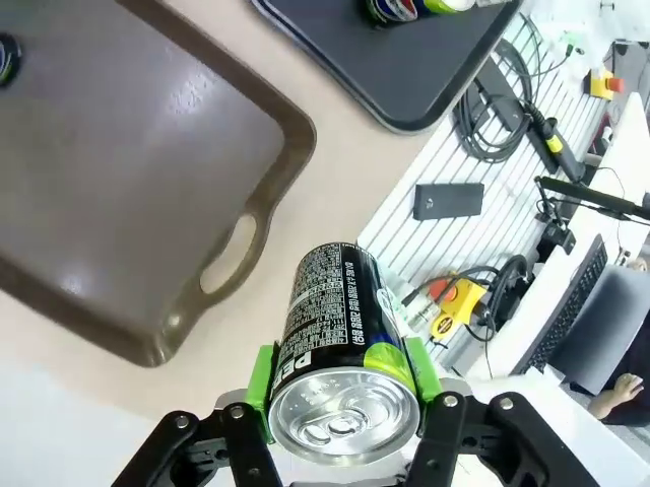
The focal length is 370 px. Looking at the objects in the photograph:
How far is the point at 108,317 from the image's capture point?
314 millimetres

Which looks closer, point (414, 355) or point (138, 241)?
point (414, 355)

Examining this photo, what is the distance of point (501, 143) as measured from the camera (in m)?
0.650

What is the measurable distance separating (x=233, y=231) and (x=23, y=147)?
21.7cm

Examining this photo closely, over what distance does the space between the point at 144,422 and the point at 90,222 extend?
25.0 cm

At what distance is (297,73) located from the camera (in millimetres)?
307

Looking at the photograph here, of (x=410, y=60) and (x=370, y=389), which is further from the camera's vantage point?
(x=410, y=60)

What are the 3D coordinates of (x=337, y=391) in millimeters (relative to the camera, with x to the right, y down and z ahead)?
(2, 41, 111)

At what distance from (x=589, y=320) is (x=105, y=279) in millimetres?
1212

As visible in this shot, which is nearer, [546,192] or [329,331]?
[329,331]

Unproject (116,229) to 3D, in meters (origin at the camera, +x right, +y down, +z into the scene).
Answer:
(-0.194, -0.030, 0.289)

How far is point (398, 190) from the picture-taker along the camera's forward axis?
0.591m

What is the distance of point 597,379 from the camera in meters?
0.831

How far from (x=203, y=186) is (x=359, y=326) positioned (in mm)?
239

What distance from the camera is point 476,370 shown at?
83.0 centimetres

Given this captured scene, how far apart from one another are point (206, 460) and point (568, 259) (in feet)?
3.243

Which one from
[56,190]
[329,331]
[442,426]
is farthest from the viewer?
[56,190]

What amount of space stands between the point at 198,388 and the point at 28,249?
0.240m

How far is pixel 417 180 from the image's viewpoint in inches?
23.62

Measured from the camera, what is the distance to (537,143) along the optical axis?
2.300 ft

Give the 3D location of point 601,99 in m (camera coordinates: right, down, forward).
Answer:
(0.753, -0.456, 0.758)

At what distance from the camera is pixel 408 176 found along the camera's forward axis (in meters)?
0.588

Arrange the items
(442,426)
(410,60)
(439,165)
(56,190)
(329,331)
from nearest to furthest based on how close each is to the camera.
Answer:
1. (442,426)
2. (329,331)
3. (56,190)
4. (410,60)
5. (439,165)
